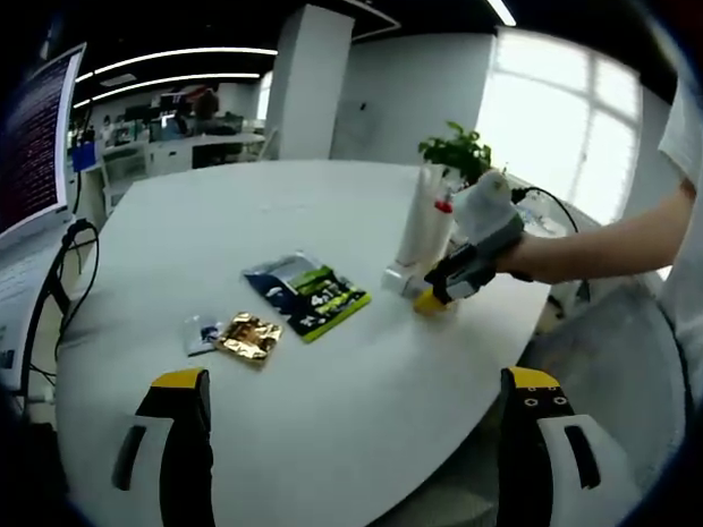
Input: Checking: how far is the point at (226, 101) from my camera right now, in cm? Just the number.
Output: 481.0
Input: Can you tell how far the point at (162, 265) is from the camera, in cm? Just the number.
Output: 31.1
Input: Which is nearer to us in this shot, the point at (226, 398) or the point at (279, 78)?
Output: point at (226, 398)
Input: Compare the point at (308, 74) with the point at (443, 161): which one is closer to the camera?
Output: point at (443, 161)
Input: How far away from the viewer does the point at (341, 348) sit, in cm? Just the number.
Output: 25.9
